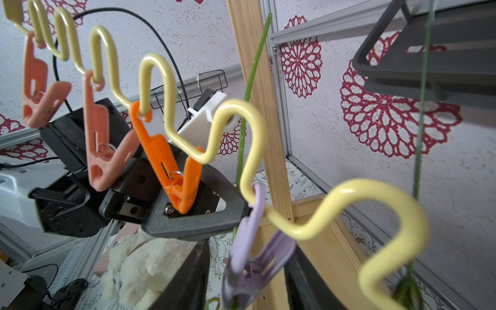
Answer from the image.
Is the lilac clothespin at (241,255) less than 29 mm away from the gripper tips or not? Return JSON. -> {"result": true}
